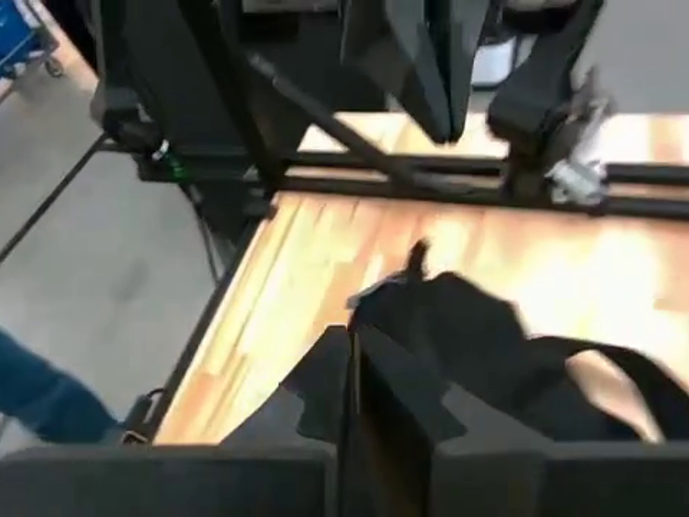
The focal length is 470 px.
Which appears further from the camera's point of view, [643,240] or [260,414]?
[643,240]

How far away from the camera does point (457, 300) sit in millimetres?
397

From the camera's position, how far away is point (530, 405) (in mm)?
372

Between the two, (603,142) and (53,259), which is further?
(53,259)

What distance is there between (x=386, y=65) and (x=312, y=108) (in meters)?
0.40

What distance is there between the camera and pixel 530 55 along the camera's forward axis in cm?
50.9

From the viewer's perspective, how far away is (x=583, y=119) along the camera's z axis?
58.6cm

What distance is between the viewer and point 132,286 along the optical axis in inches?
75.88

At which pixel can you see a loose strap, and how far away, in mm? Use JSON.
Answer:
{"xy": [655, 382], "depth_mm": 434}

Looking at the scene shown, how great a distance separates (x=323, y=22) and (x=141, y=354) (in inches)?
67.54

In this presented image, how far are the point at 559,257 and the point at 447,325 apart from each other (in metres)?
0.27

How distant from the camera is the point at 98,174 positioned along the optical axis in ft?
8.18

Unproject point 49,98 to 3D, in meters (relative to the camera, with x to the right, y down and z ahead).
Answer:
(-2.106, -1.145, 3.141)

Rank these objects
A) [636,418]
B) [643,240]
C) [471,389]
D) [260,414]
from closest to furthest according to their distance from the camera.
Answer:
[260,414] → [471,389] → [636,418] → [643,240]

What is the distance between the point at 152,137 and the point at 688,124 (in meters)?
0.79

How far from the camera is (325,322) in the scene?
0.59m

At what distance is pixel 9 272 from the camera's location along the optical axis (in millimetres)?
2154

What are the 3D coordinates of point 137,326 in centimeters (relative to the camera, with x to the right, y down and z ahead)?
(-82.9, 27.3, 179.3)
